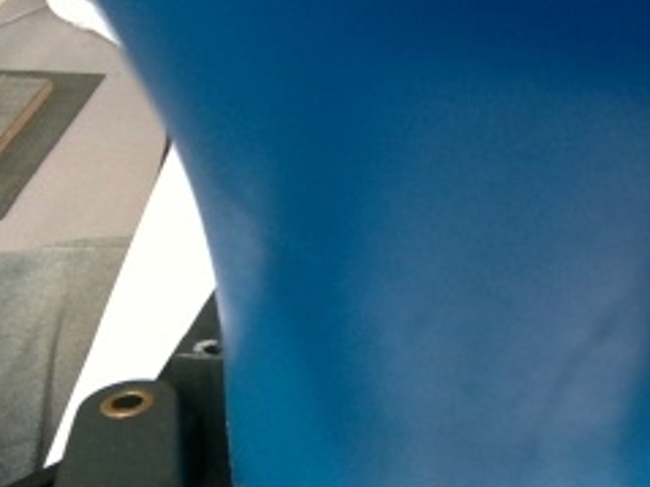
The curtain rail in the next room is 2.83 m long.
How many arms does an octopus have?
An octopus has eight arms.

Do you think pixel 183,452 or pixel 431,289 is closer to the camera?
Pixel 431,289

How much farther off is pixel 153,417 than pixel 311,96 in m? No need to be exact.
0.03 meters

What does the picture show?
A large, smooth blue object fills most of the view, with a dark tab with a metal-rimmed hole, a white strip and greyish material to its left.

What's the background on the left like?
Greyish, fabric-like surfaces

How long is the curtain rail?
2.83 m

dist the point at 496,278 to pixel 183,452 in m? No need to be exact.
0.04 meters

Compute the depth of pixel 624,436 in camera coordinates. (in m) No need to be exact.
0.06 meters

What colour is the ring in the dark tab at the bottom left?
The ring is a brassy gold colour.

